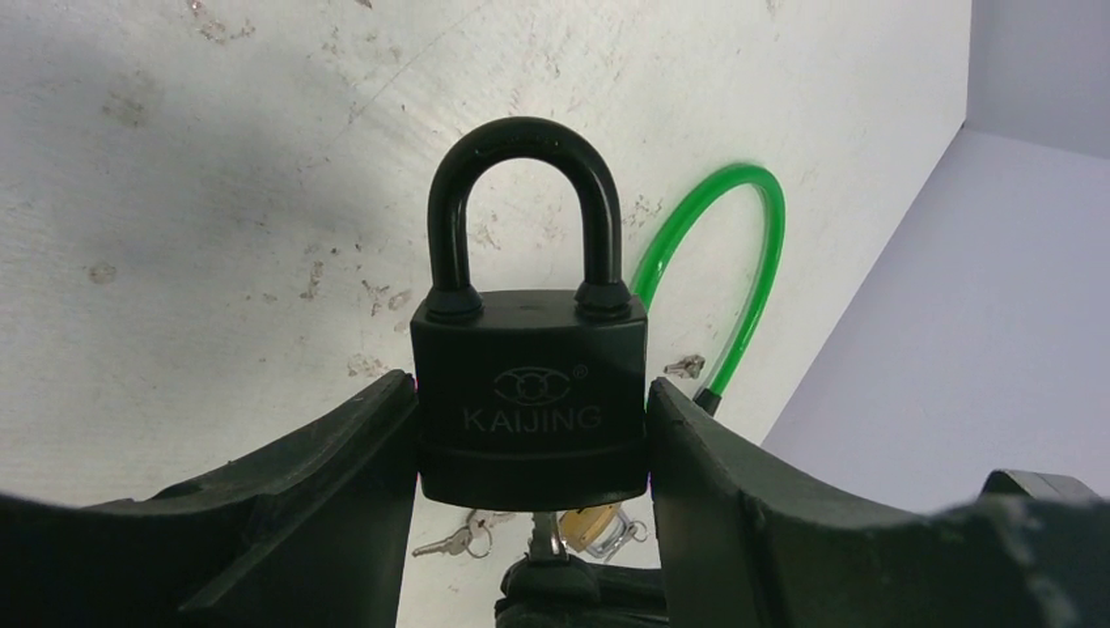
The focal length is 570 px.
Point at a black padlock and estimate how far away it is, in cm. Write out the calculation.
Pixel: (529, 356)
Edge pixels: (529, 118), (529, 510)
Apparent span = 510 - 118 = 392 px
True span ≈ 8.7 cm
Distance = focal length · true span / apparent span = 570 · 8.7 / 392 = 12.7 cm
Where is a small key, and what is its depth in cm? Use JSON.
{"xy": [452, 546], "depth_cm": 35.1}
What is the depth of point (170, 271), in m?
0.17
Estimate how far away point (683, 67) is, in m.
0.29
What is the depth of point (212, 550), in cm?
5.5
